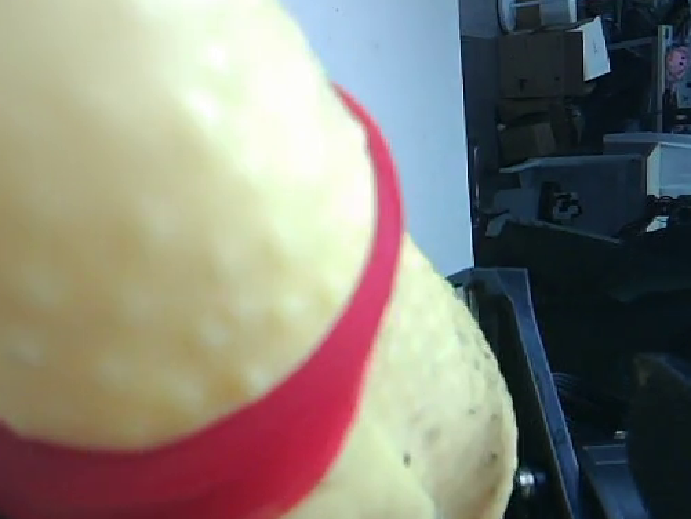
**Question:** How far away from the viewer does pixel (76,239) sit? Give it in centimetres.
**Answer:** 6.0 centimetres.

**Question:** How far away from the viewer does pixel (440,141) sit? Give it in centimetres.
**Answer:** 71.6 centimetres.

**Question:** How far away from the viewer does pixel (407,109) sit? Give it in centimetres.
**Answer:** 63.1 centimetres.

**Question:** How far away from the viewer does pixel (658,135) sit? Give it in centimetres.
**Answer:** 318.0 centimetres.

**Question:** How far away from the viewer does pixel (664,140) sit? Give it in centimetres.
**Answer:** 312.4 centimetres.

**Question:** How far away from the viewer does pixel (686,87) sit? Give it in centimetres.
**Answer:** 328.9 centimetres.

